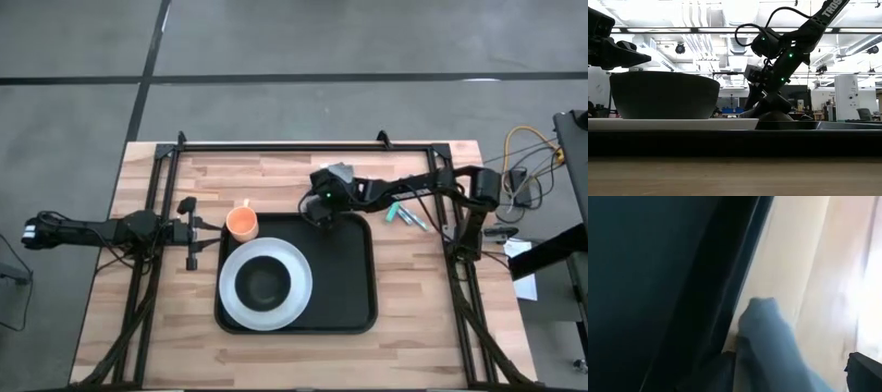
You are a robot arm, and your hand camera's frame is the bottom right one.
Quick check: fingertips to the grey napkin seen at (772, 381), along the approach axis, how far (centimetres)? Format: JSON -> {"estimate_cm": 0.9}
